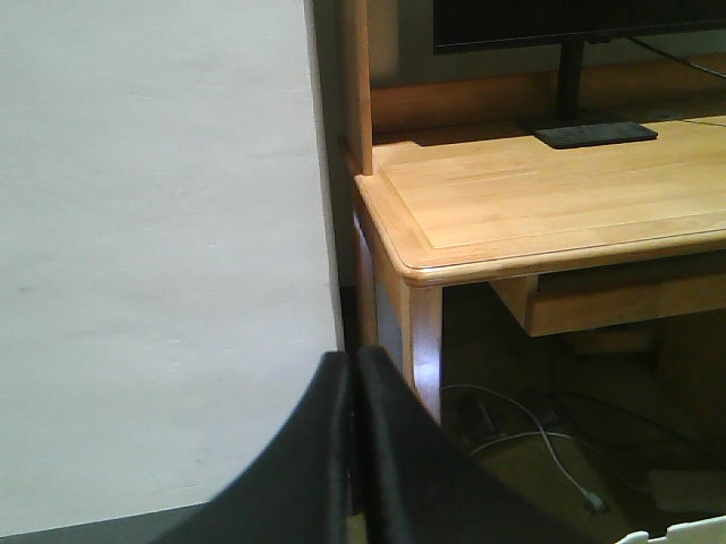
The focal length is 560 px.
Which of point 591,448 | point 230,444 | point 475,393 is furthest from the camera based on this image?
point 475,393

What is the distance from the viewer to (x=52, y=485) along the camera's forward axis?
97.4cm

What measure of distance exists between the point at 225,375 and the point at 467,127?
603mm

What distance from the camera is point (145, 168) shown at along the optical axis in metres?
0.77

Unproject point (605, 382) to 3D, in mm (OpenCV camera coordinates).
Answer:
(644, 339, 1439)

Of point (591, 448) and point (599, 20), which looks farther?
point (591, 448)

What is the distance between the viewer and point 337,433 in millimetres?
85

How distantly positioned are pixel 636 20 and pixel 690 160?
233 mm

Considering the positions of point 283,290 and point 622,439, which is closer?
point 283,290

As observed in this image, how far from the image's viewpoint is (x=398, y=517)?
0.207 feet

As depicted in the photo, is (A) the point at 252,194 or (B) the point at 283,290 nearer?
(A) the point at 252,194

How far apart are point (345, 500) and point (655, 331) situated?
163.2 cm

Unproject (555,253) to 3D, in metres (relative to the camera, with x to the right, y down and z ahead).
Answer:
(0.212, 0.004, 0.587)

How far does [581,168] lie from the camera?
2.613 feet

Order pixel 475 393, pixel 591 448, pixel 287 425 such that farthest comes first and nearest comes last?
pixel 475 393 → pixel 591 448 → pixel 287 425

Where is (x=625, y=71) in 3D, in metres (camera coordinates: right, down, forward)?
(0.508, -0.329, 1.051)

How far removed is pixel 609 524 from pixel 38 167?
1180 millimetres

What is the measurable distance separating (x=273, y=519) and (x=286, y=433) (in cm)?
2.3

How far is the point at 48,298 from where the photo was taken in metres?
0.83

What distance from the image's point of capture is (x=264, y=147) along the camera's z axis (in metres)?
0.78

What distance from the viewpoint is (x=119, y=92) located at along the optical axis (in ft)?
2.38

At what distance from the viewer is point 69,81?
711 mm

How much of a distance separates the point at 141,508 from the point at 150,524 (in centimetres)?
4.0
